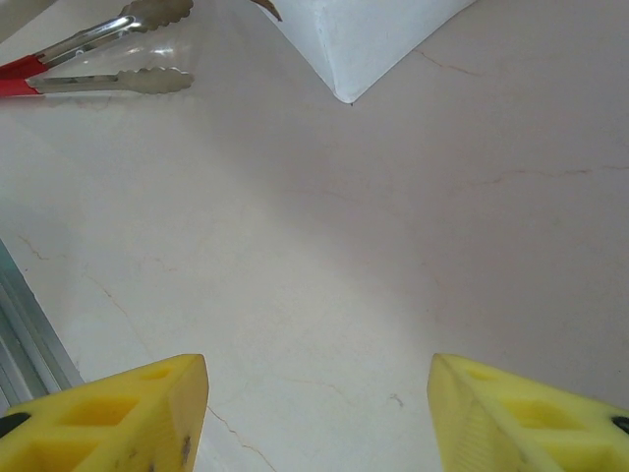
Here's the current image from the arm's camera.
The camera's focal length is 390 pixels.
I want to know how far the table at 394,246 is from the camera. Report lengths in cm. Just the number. 30.2
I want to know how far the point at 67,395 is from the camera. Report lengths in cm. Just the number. 7.0
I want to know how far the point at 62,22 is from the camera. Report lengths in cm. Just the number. 47.4
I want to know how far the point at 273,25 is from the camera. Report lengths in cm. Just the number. 40.8
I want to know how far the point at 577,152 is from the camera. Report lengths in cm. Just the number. 30.3
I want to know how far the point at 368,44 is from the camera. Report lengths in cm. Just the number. 29.7
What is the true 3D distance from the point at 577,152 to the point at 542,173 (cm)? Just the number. 3.3
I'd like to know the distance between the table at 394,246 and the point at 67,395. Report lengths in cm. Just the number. 25.7
